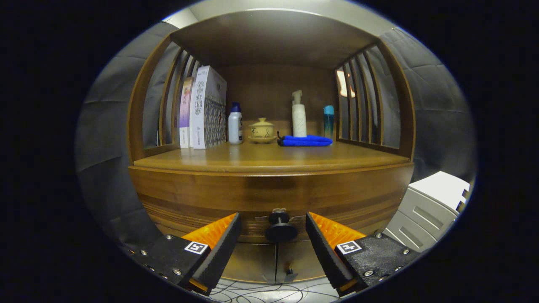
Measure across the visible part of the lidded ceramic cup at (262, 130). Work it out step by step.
True size ~ 7.1 cm
Opposite edges: (249, 130), (275, 130)
Size in pixels = 275 - 249 = 26 px
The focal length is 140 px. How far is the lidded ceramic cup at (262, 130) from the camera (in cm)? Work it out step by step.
Depth = focal length * true size / size in pixels = 140 * 7.1 / 26 = 38.2 cm
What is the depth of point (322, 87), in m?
0.454
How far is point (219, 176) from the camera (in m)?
0.156
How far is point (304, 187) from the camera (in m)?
0.164
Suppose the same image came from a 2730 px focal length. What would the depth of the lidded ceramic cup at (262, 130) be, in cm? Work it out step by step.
Depth = focal length * true size / size in pixels = 2730 * 7.1 / 26 = 745.5 cm
